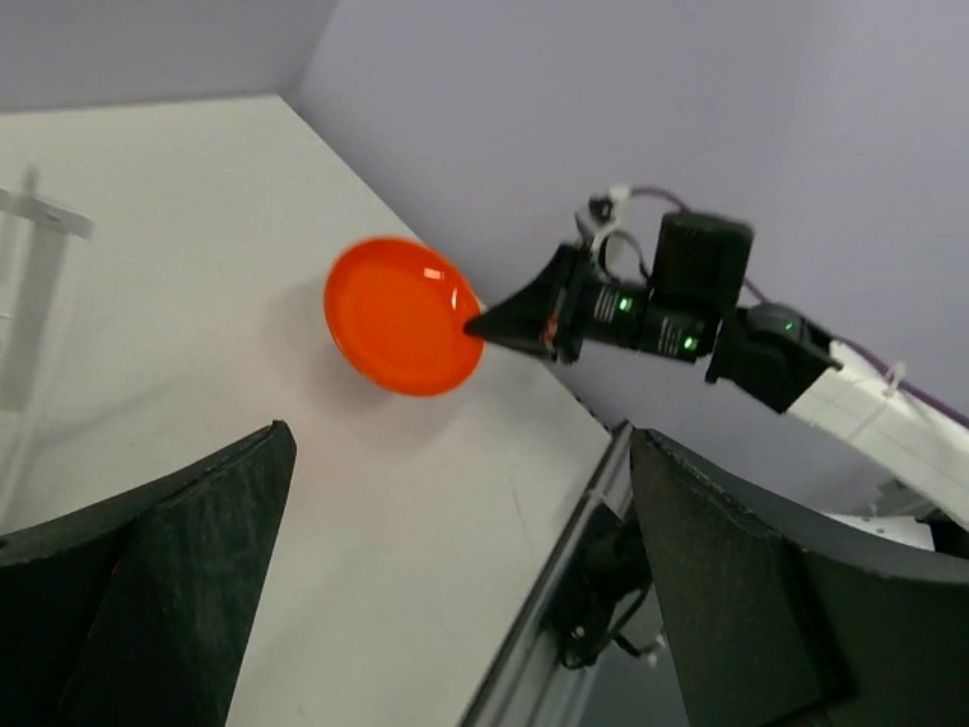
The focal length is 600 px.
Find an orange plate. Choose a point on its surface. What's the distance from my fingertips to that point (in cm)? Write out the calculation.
Where the fingertips would meet: pixel (458, 438), depth ≈ 14.9 cm
Orange plate: pixel (398, 303), depth ≈ 54.1 cm
Forward = object depth − fingertip depth = 54.1 − 14.9 = 39.2 cm
Right of the fingertips ≈ -7.0 cm
Down from the fingertips ≈ -7.6 cm
Straight-line distance = √(forward² + right² + down²) = √(39.2² + (-7.0)² + (-7.6)²) = 40.5 cm
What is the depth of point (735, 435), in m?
0.84
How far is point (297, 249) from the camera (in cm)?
70.3
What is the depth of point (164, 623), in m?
0.09
